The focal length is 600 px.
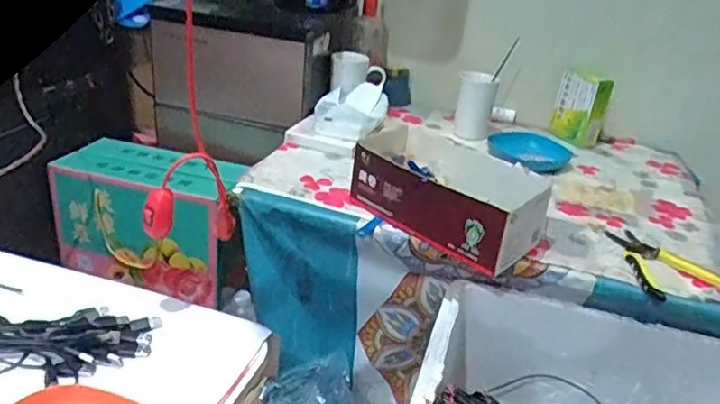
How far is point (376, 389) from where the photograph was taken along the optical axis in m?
0.992

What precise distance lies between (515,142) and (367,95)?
0.280 m

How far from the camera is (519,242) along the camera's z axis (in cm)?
72.9

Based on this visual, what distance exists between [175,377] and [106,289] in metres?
0.162

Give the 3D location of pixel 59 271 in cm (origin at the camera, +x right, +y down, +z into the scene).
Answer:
(-34.6, 8.0, 68.6)

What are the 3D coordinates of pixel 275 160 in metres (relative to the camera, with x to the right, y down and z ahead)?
(-0.140, -0.070, 0.991)

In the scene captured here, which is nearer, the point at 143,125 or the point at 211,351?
the point at 211,351

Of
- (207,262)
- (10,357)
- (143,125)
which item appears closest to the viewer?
(10,357)

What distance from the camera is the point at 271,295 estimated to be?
92.0 centimetres

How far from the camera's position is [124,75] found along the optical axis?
46.14 inches

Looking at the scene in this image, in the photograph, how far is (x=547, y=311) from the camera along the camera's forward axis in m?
0.822

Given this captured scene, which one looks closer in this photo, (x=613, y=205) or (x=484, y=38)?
(x=613, y=205)

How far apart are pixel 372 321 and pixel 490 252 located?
26.3 cm

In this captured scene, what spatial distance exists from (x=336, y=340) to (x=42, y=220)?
1.898ft

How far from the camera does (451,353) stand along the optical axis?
0.889 meters

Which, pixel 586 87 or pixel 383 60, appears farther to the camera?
pixel 383 60

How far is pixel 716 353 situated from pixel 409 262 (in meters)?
0.414

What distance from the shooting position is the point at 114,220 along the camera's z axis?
1039 mm

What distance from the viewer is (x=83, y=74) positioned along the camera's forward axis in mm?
1066

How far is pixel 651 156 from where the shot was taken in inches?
46.01

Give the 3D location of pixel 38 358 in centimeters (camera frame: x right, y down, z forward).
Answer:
(-29.9, 14.5, 55.4)

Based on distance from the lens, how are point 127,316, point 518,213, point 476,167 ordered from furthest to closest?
point 476,167 → point 518,213 → point 127,316

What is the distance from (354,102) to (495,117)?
0.371 m
